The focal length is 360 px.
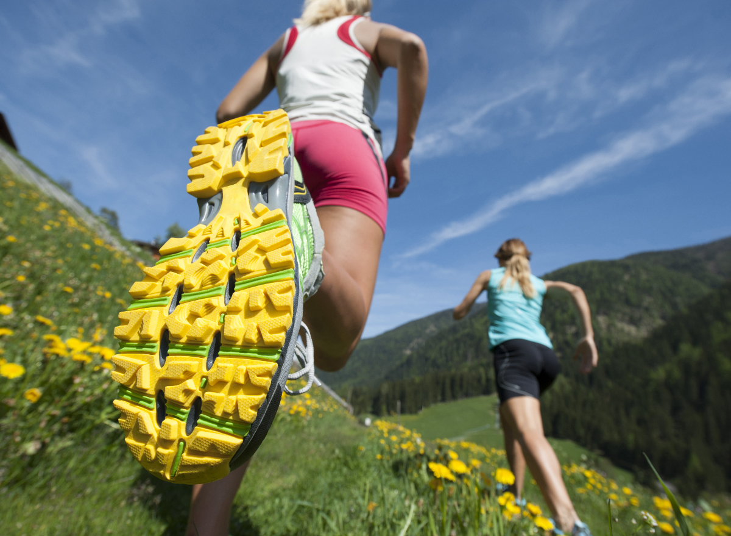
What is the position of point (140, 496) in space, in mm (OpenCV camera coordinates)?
(-986, 1000, 1563)

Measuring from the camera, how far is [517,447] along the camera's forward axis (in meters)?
2.75

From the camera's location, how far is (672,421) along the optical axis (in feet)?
206

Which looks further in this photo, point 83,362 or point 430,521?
point 83,362

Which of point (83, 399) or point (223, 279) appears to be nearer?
point (223, 279)

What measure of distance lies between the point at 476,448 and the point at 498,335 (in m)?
3.08

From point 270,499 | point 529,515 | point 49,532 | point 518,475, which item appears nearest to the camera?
point 49,532

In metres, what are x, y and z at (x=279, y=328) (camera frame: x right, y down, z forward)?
(-0.17, 0.12, 0.71)

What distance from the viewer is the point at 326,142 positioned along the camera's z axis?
1394 mm

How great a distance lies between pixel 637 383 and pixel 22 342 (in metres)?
92.1

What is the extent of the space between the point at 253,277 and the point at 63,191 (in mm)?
16546

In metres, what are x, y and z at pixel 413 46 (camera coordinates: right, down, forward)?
(0.20, -0.92, 1.48)

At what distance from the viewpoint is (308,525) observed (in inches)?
59.7

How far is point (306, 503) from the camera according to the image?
5.18 feet

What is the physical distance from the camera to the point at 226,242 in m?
0.87

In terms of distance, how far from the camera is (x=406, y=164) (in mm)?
1992

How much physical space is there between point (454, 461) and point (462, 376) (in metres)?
52.5

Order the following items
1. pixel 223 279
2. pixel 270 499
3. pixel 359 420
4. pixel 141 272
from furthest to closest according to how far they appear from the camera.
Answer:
pixel 359 420
pixel 141 272
pixel 270 499
pixel 223 279

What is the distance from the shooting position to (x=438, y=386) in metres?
37.1

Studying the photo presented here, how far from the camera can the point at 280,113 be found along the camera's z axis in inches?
42.5

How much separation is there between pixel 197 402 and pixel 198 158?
73 cm

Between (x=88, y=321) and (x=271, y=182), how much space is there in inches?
93.0

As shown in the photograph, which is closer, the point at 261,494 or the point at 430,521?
the point at 430,521
